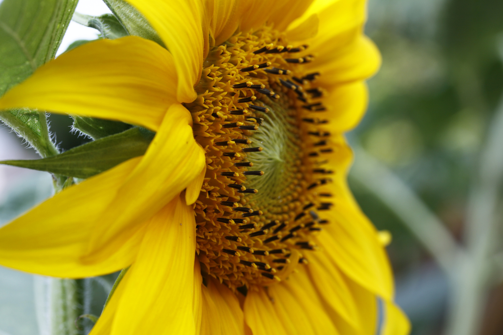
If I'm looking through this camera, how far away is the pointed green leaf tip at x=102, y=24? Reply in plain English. From where the picture was taken, the pointed green leaf tip at x=102, y=24 is about 22.1 centimetres away.
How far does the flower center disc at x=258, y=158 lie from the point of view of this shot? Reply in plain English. Looking through the camera, the flower center disc at x=258, y=158 is about 24.6 centimetres away.
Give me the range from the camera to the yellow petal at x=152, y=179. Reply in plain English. The range from the camera to the yellow petal at x=152, y=179 is 19.0 centimetres.
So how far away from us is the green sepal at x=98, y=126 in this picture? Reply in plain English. From the viewpoint of this photo, the green sepal at x=98, y=126 is 21.4 centimetres away.
